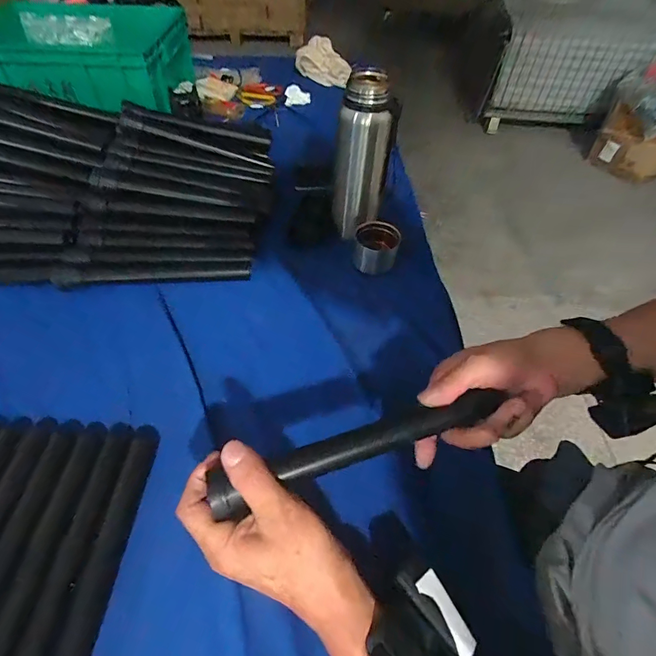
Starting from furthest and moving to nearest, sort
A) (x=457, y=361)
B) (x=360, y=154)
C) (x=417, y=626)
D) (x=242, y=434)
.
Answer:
(x=360, y=154)
(x=242, y=434)
(x=457, y=361)
(x=417, y=626)

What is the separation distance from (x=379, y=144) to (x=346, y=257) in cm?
15.5

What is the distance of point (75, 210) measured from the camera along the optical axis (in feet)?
1.76

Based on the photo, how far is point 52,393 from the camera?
1.391 ft

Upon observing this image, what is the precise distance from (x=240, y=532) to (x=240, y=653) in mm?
110

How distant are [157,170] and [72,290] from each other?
0.739 ft

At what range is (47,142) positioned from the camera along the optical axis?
22.86 inches

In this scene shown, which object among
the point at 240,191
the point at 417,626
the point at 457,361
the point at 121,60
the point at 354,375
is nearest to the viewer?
the point at 417,626

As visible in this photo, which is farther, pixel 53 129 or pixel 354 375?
pixel 53 129

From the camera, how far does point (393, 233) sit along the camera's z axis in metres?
0.54

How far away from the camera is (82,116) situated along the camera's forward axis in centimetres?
63.4

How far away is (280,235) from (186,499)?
0.39 meters

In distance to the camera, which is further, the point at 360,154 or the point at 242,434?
the point at 360,154

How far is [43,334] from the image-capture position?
45.7cm

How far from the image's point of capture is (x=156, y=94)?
73.9 centimetres

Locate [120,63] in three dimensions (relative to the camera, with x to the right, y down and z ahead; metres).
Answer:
(-0.378, -0.483, 0.679)

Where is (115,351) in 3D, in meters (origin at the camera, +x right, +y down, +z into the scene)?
(-0.256, 0.027, 0.462)

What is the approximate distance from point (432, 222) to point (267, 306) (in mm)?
1540

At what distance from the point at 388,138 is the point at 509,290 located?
51.44 inches

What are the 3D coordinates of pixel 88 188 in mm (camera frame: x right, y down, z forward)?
(-343, -200, 539)

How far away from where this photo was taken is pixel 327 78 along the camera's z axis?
0.98m

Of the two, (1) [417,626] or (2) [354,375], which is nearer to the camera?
(1) [417,626]

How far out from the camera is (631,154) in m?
2.21
